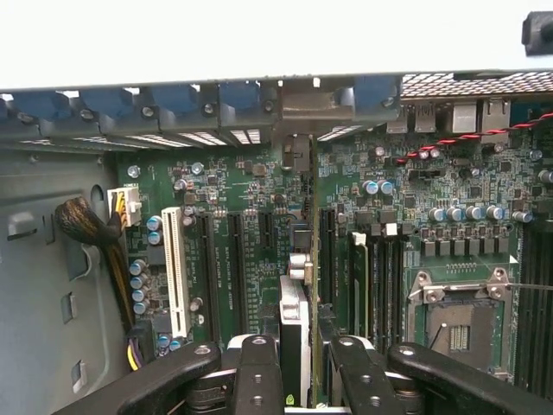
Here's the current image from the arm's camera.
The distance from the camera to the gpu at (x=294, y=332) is 13.2 cm.
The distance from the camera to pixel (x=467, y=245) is 23.2 cm.
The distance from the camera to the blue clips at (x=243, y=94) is 10.3 cm.
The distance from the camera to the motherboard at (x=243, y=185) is 22.6 cm.
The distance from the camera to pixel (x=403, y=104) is 20.0 cm.
